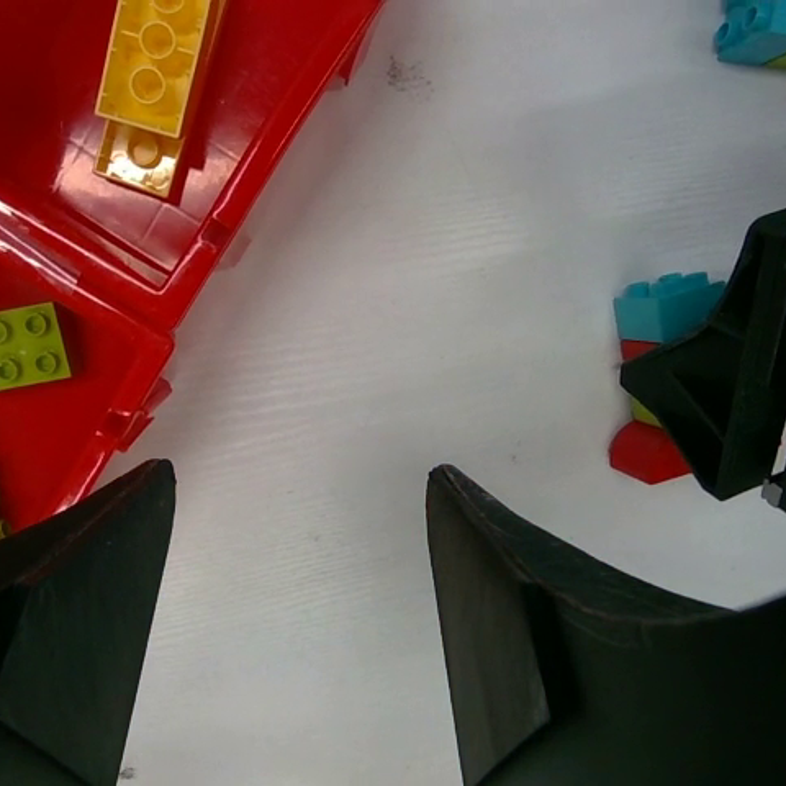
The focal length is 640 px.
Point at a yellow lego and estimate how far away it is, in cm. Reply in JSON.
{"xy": [156, 33], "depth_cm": 23.0}
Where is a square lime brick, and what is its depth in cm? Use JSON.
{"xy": [4, 351], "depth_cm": 25.9}
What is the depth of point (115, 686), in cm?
10.9
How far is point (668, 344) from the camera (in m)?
0.24
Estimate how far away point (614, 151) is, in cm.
27.9
